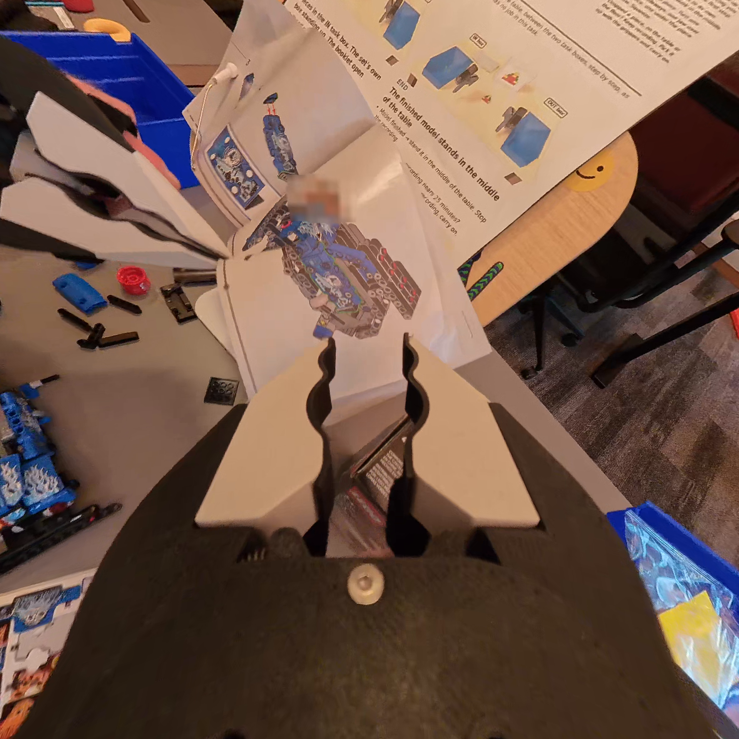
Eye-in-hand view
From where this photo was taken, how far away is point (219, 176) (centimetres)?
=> around 23.4 cm
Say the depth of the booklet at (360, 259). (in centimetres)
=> around 19.2 cm
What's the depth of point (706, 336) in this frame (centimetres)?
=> around 203.0 cm
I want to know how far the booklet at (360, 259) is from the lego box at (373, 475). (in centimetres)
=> around 13.1 cm
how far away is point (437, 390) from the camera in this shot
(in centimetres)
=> around 9.9 cm
